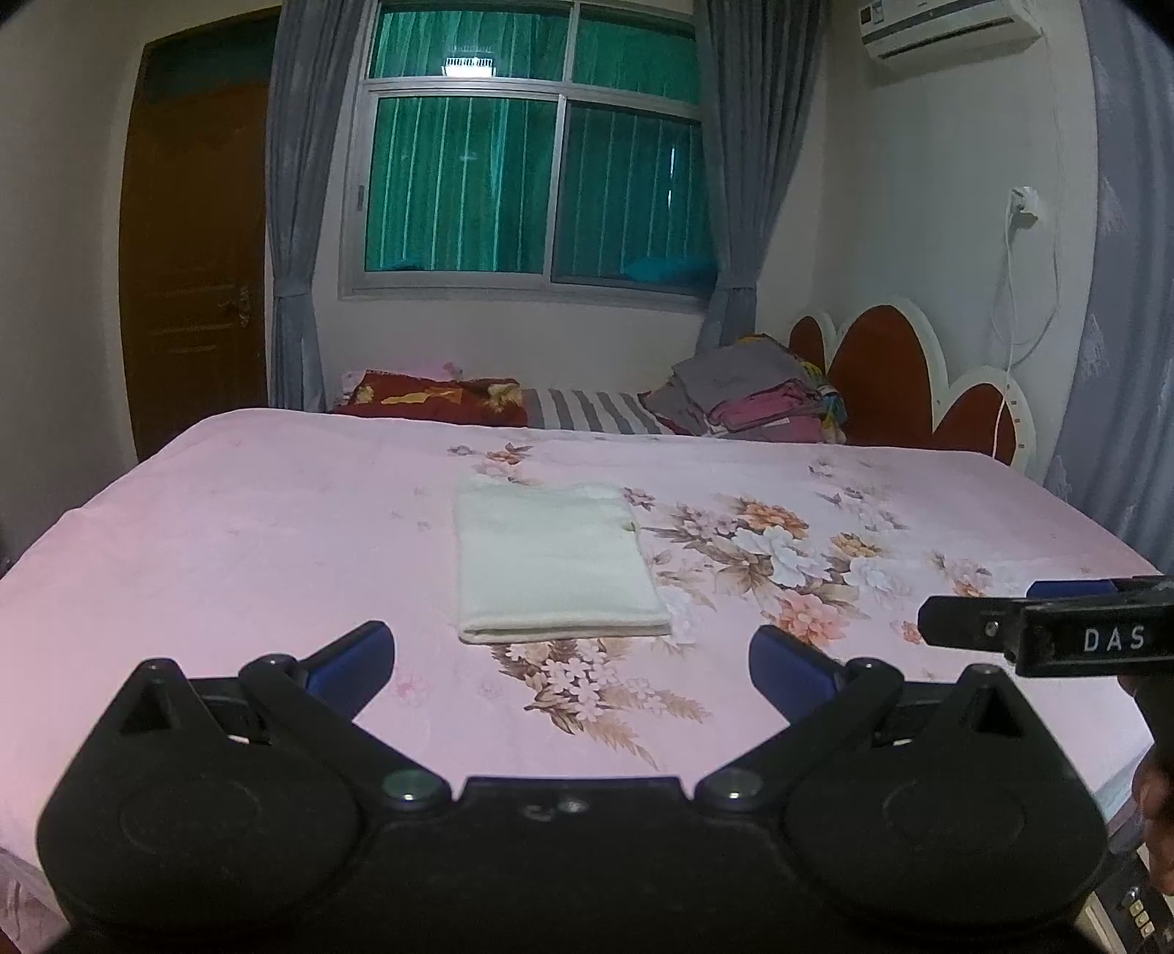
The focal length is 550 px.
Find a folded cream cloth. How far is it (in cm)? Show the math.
Location: (551, 562)
Edges: (457, 560), (643, 556)
Apparent span = sqrt((643 - 457)**2 + (560 - 556)**2) = 186 px
Actual span ~ 17.7 cm
Distance from the camera = focal length * actual span / apparent span = 550 * 17.7 / 186 = 52.3 cm
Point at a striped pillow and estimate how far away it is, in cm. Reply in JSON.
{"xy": [595, 412], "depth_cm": 201.7}
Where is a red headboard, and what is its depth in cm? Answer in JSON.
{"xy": [881, 375], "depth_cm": 167.7}
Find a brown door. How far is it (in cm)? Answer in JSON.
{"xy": [195, 257], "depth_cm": 176.8}
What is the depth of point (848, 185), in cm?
183.1
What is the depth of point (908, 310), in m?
1.512
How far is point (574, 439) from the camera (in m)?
0.914
